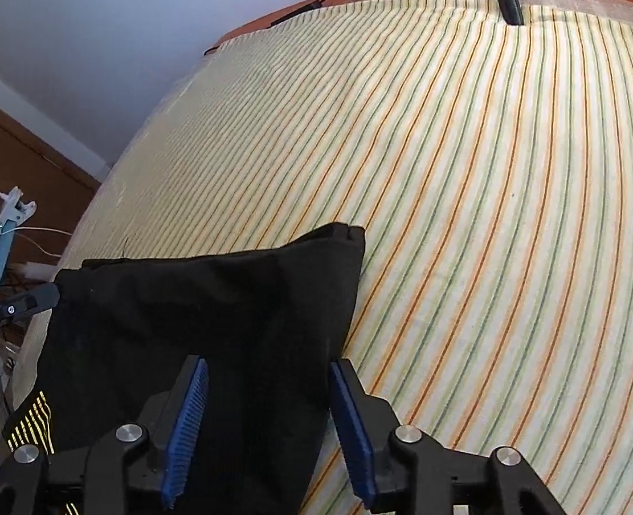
Q: distance between the striped bedsheet located at (517, 202) and the spot at (127, 97)? 0.910 meters.
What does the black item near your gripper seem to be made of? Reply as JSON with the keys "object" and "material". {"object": "black item", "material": "fabric"}
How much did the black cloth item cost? I can't tell its price from a photo.
What's the distance to the spot at (468, 394) from the camera position? 0.104 meters.
Identify whichever of the spot at (488, 305) and the spot at (507, 126) lies farther from the camera. The spot at (507, 126).
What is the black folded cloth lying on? The striped sheet
What depth does the camera see the striped bedsheet located at (517, 202) at? 0.131 meters.
